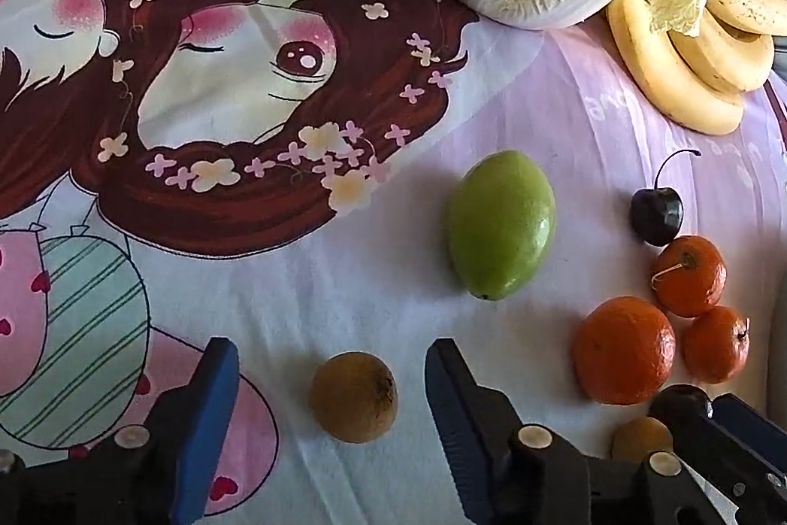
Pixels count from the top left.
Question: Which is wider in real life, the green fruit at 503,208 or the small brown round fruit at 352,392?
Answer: The green fruit

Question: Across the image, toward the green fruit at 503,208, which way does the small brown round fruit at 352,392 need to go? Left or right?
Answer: Right

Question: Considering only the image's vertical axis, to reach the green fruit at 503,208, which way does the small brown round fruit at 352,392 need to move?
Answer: Up

